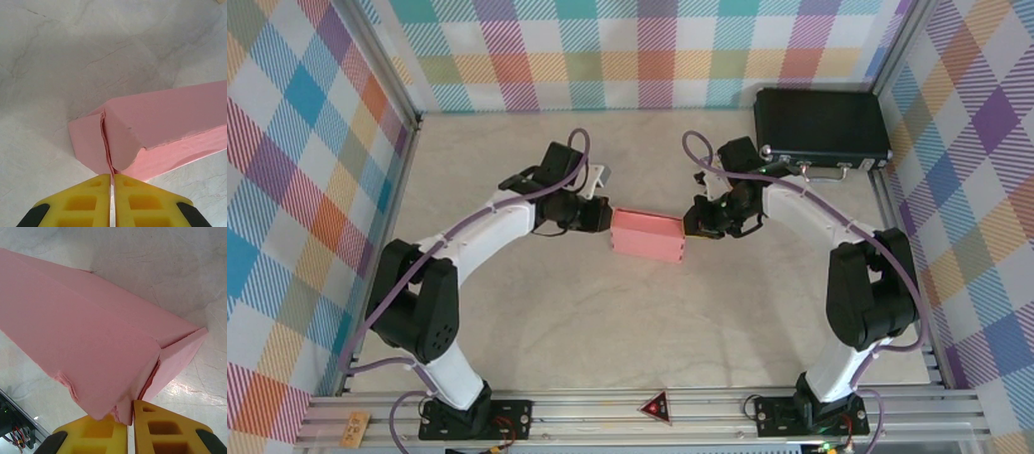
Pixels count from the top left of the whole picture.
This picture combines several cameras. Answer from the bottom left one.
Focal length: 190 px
<question>What's the distance from my viewpoint to the box at (82,331), in cm?</question>
<answer>9.0</answer>
<question>Give the horizontal offset in the image from the fingertips to the box at (82,331). (in cm) Count right as positive.</question>
<answer>-2.4</answer>
<question>Along the tool's up/down axis, how far is the box at (82,331) from the gripper's pointing line, in cm? Use signs: + is up.</question>
<answer>3.7</answer>
